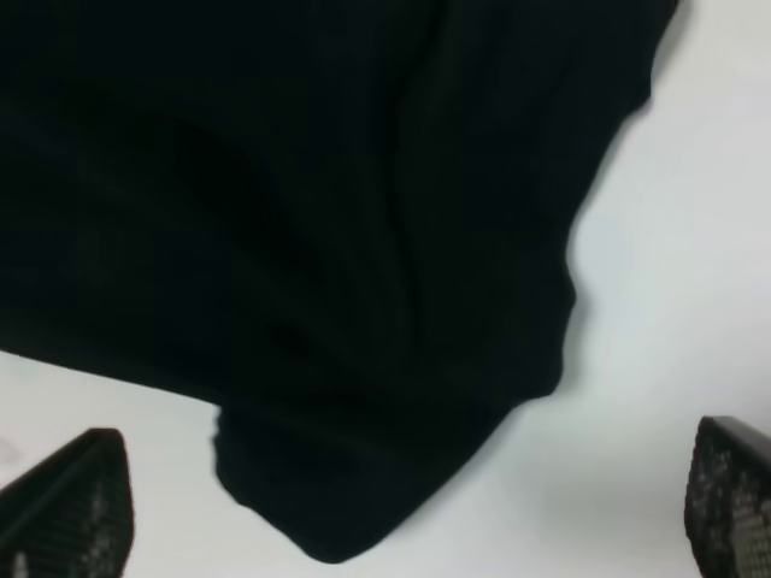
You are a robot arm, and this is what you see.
tool tip to the black cloth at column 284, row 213:
185 millimetres
